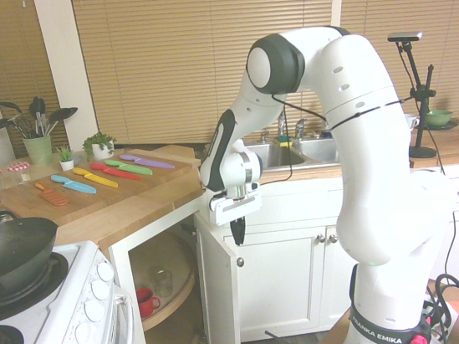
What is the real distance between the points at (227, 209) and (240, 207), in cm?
5.1
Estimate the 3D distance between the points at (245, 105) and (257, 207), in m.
0.444
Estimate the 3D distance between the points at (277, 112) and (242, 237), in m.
0.482
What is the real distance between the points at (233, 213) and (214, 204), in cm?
8.0
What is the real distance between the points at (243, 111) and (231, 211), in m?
0.377
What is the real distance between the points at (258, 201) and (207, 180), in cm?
27.6
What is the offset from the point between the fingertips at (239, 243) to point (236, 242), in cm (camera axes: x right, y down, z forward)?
-1.2, -0.3, -0.3
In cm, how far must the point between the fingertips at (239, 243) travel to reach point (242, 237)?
2.6
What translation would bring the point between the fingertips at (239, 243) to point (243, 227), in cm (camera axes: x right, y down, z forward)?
1.3, -5.5, -1.5
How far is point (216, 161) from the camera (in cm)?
85.5
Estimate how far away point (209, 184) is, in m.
0.903
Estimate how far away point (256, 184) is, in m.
1.072
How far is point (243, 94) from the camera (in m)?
0.752
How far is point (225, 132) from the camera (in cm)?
79.7
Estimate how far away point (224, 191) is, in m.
1.034
